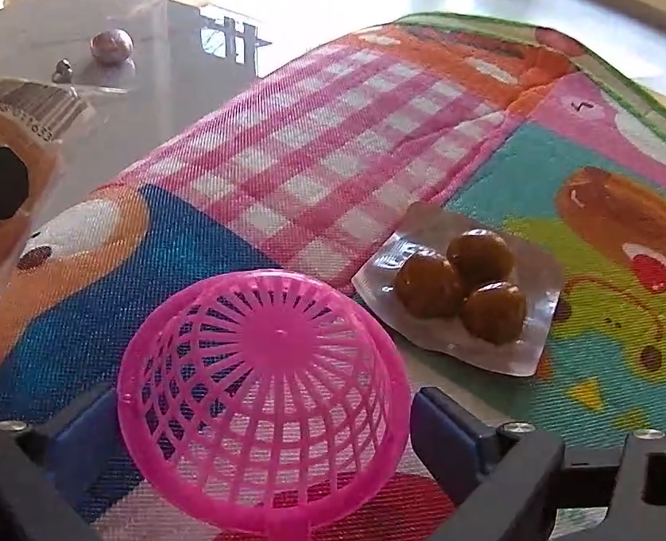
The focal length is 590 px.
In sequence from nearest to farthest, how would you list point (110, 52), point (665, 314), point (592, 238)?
point (665, 314)
point (592, 238)
point (110, 52)

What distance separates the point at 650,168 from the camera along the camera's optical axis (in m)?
0.324

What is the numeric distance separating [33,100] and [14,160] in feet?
0.079

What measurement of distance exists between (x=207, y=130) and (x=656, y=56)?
2.277 metres

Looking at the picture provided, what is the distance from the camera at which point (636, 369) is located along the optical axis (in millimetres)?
217

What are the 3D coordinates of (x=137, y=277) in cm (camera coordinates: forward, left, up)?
(21.5, 7.3, -0.3)

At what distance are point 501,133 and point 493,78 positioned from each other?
7.2 centimetres

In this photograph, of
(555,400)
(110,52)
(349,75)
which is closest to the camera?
(555,400)

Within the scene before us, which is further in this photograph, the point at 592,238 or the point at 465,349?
the point at 592,238

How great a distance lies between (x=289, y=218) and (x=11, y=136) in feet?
0.437

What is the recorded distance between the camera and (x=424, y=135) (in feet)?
1.030

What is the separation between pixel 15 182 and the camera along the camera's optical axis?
12.8 centimetres

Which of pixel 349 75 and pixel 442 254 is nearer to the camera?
pixel 442 254

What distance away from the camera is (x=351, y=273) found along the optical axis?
236mm

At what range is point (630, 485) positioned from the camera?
0.233 feet

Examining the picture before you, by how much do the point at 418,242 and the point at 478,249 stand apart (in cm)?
2.9

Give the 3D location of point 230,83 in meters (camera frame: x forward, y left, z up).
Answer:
(0.587, 0.104, 0.194)

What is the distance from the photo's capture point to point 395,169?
288 mm

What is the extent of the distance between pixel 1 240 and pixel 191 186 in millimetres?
134

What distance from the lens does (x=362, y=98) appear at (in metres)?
0.330

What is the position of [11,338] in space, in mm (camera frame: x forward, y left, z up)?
(187, 113, -25)

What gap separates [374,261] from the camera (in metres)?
0.239

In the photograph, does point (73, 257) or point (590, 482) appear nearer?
point (590, 482)
